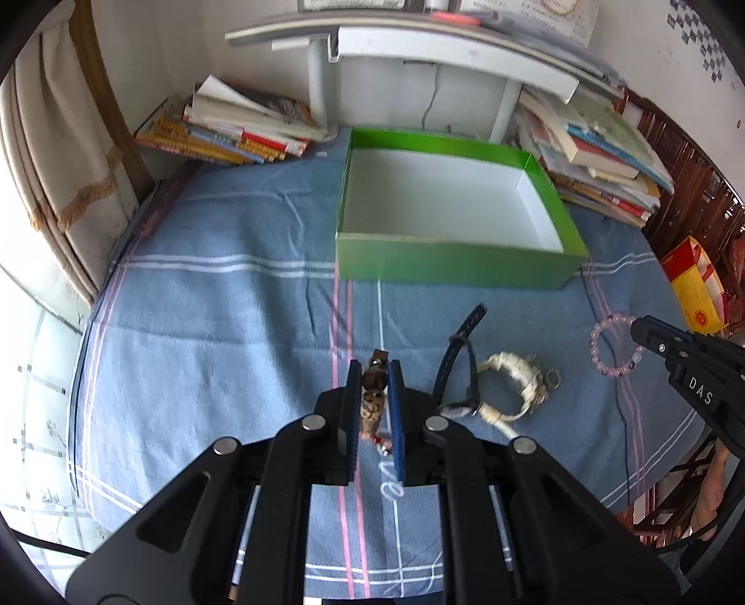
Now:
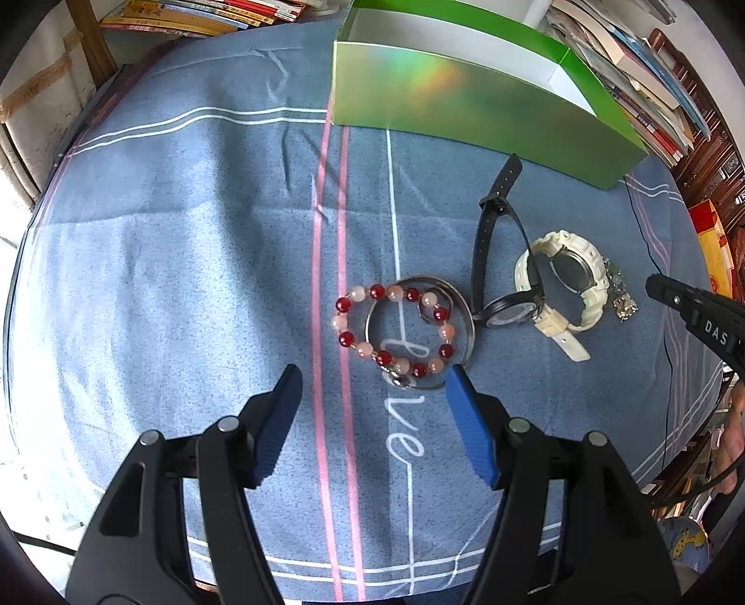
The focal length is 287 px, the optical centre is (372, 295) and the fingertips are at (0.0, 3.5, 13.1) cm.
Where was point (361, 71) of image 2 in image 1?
[356, 250]
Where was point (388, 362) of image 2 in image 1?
[379, 441]
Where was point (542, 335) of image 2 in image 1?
[486, 423]
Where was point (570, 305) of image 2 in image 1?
[511, 400]
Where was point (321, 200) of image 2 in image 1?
[336, 343]
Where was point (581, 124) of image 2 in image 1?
[530, 258]
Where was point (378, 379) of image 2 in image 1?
[374, 451]
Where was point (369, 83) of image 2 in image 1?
[362, 256]
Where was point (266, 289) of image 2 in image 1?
[307, 403]
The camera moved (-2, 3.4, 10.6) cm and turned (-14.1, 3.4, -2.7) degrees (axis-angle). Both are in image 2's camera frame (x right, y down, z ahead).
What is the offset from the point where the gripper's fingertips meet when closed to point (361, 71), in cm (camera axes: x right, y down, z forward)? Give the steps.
Match in image 1: (356, 250)
Lens distortion: too large to triangulate
Depth by eye ~ 13.7 cm
Right of the camera ~ -0.7 cm
Down from the camera ~ -13.8 cm
Offset = (right, down, depth) - fingertips = (-0.7, -13.8, 13.7) - (0.0, 3.5, 13.1) = (-0.7, -17.3, 0.6) cm
Between the fingers? no
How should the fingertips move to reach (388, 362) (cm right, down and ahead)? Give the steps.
Match in image 1: (379, 441)
Lens distortion: small
Corrected for the turn = (379, 441) rotated by (14.1, -3.4, 2.7) degrees = (357, 360)
Shift in x = 357 - 388 = -31 px
Pixels from centre = 357 - 372 = -15 px
Depth = (focal length * move right - pixels from centre * move ahead) / shift = (287 * (-2) - (-15) * 10.6) / (-31) = (-574 - (-159)) / (-31) = -415 / (-31) = 13.4 cm
Right of the camera = (x - centre x) * depth / focal length = (388 - 372) * 13.4 / 287 = 0.7 cm
Down from the camera = (y - centre y) * depth / focal length = (362 - 295) * 13.4 / 287 = 3.1 cm
Offset = (right, down, depth) - fingertips = (0.7, 3.1, 13.4) - (0.0, 3.5, 13.1) = (0.7, -0.4, 0.3) cm
Between the fingers? yes
